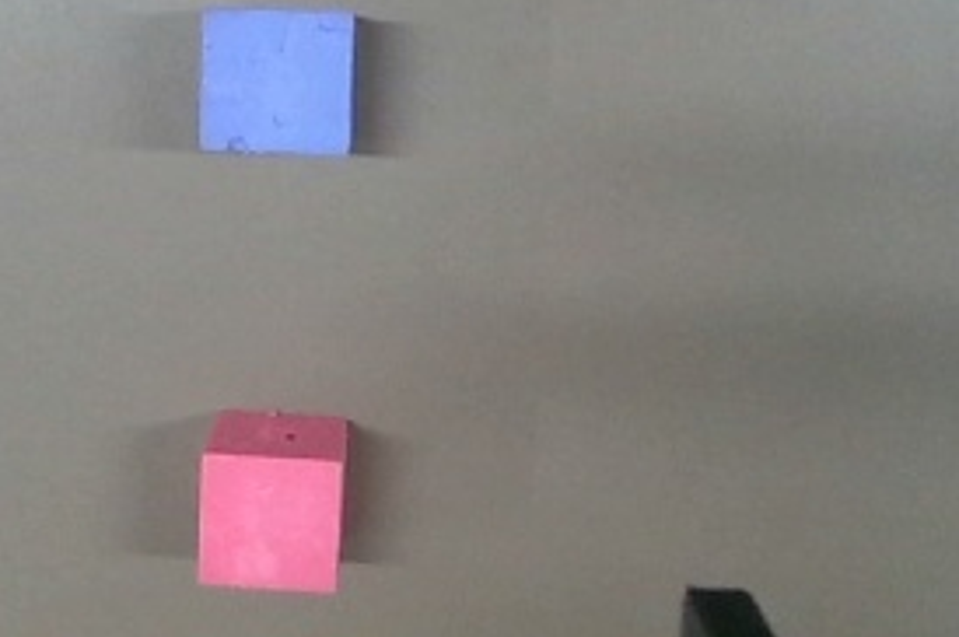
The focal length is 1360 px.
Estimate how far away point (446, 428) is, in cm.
63.1
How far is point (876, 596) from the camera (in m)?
0.636
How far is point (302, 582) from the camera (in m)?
0.581
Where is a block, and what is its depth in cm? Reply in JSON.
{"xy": [274, 467], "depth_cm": 57.6}
